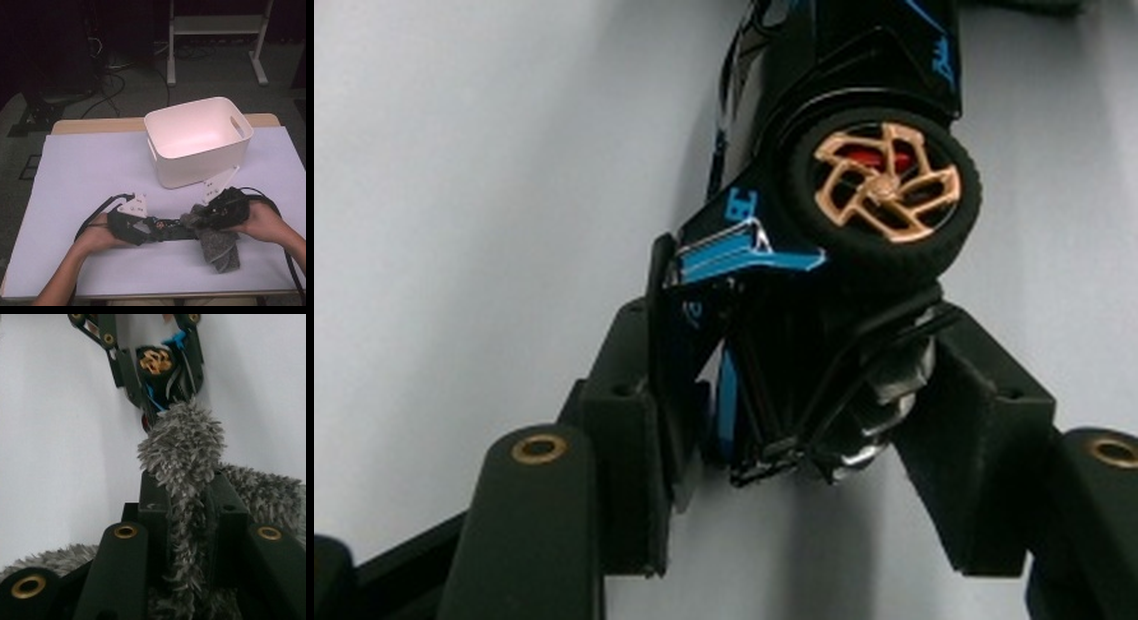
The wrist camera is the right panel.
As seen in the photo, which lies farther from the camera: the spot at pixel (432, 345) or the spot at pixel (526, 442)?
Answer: the spot at pixel (432, 345)
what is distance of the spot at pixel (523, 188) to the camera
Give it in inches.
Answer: around 6.0 inches
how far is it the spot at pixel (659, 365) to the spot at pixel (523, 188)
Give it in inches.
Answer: around 3.6 inches
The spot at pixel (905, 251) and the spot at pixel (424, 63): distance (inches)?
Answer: around 6.3 inches
